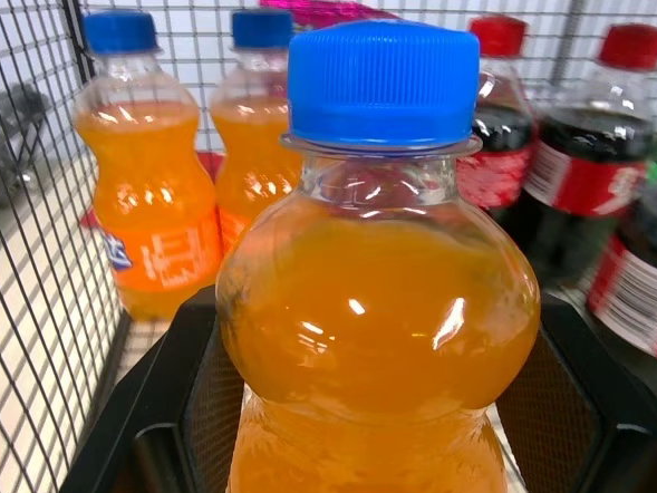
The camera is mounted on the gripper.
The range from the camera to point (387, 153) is 6.5 centimetres.
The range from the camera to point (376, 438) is 7.2 centimetres.
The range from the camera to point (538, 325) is 7.2 centimetres.
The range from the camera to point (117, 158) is 21.0 centimetres.
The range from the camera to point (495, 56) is 23.2 centimetres.
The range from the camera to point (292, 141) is 7.0 centimetres.
